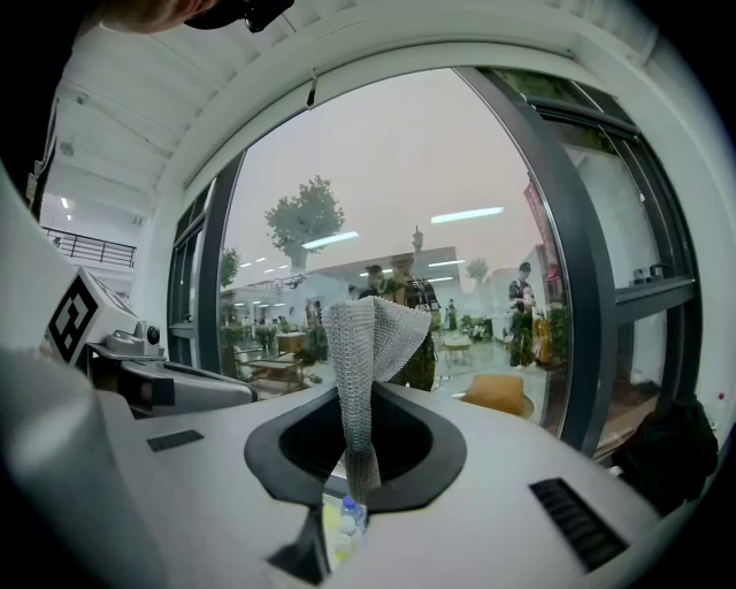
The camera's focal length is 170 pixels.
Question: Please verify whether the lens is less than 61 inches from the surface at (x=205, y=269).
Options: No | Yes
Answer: Yes

